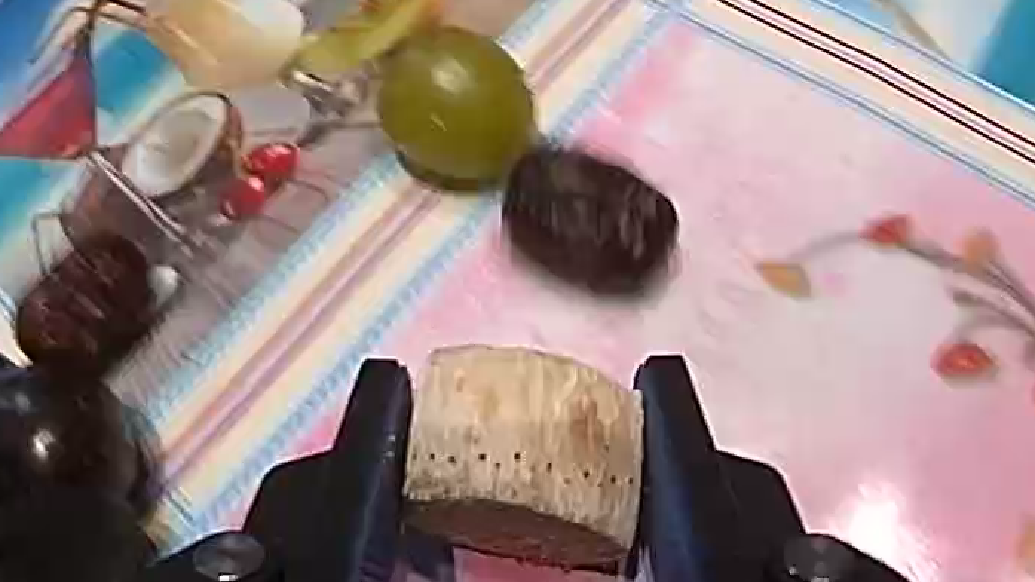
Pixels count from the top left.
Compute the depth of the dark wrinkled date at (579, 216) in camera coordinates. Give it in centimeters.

~13.4 cm.

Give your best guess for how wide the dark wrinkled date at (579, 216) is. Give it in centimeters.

~1.9 cm.

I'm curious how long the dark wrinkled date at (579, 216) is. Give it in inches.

~1.1 in.

